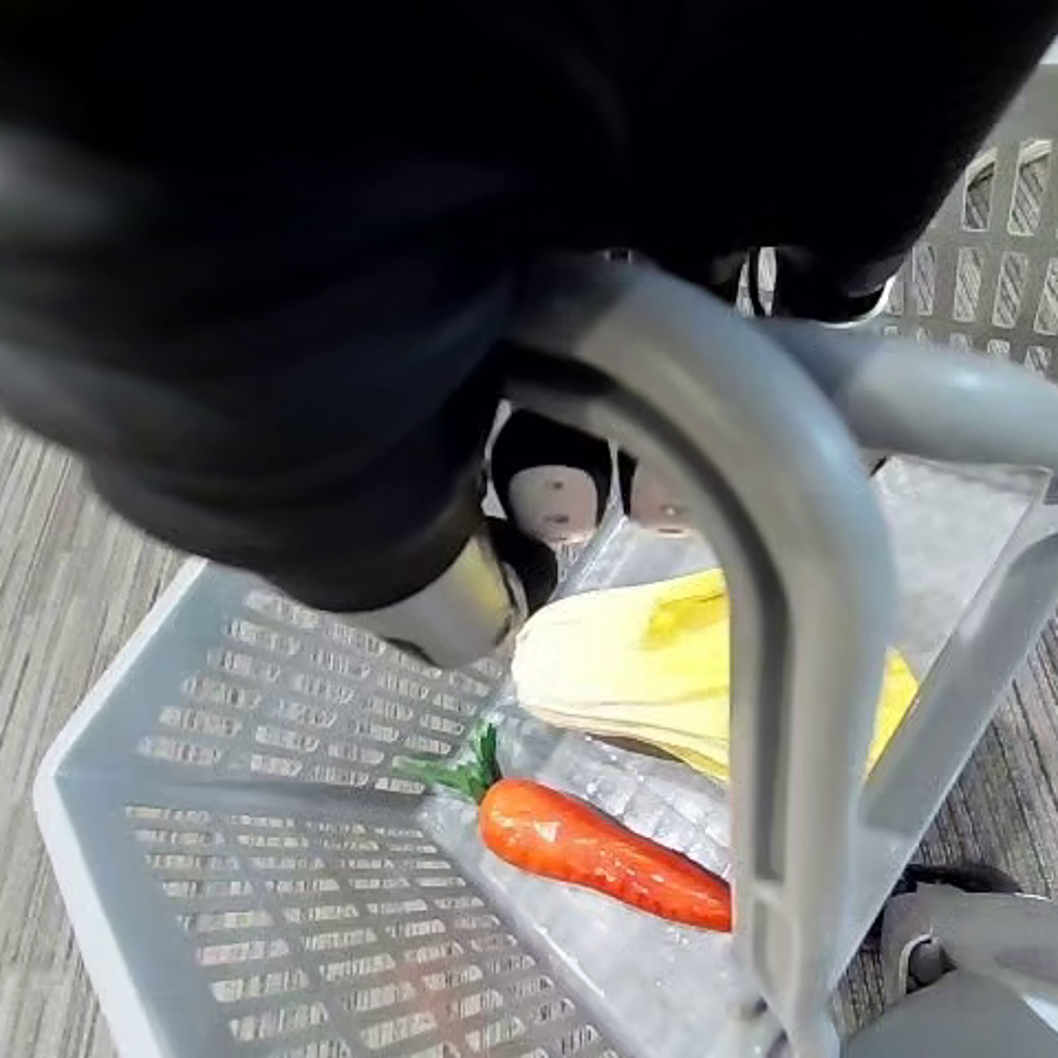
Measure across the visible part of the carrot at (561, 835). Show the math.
Real size ≈ 15.2 cm
Opposite edges: (455, 765), (700, 926)
Size in the image = √((700 − 455)² + (926 − 765)²) = 293 px
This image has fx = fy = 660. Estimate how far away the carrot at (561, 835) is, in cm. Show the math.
Depth = focal length × real size ÷ size in the image = 660 × 15.2 ÷ 293 = 34.2 cm
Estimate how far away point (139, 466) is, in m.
0.062
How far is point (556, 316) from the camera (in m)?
0.065
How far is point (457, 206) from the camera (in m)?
0.054
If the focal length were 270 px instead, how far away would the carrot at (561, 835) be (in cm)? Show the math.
Depth = focal length × real size ÷ size in the image = 270 × 15.2 ÷ 293 = 14.0 cm
